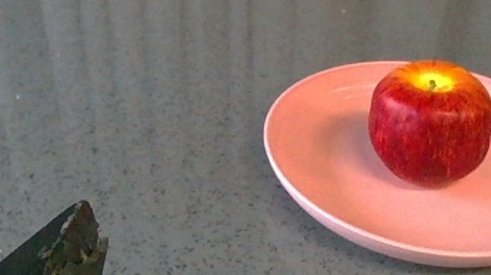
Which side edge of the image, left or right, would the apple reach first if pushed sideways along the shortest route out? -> right
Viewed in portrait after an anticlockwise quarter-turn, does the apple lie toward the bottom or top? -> top
